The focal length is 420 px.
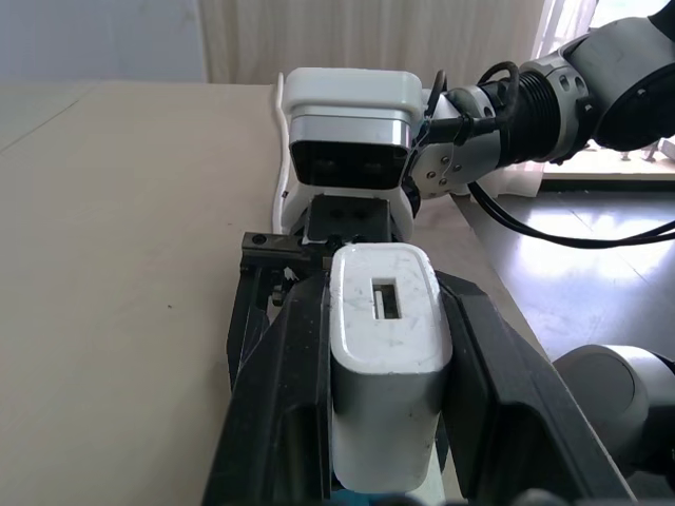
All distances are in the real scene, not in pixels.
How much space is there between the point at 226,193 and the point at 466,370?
29.0cm

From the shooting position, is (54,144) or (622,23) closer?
(622,23)

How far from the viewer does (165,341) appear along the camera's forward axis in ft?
0.66

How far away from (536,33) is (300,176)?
1.43m

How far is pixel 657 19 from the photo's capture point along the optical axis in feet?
0.81

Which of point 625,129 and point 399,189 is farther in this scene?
point 625,129

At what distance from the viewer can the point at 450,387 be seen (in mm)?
73

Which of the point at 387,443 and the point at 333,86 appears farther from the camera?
the point at 333,86

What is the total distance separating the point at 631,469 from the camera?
29.9 cm

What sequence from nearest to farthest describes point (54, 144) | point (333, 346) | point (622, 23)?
point (333, 346) → point (622, 23) → point (54, 144)

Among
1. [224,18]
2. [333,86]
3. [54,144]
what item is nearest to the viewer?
[333,86]

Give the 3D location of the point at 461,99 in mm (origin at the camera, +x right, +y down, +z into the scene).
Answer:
(78, -98, 262)

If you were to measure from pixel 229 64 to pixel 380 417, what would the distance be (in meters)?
1.24

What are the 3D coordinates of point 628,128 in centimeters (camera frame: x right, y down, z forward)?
(18.2, -7.9, 25.8)

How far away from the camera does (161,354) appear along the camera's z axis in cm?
19.5

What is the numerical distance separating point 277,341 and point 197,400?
0.409 feet

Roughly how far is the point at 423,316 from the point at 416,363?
1.1cm

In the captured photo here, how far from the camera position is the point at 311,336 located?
0.234 ft

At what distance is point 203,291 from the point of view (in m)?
0.23

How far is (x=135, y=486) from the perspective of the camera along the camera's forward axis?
0.15 meters

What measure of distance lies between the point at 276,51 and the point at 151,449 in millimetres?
1170

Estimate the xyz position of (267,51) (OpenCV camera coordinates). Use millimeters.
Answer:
(-191, -558, 1134)

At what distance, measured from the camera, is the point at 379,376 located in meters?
0.07
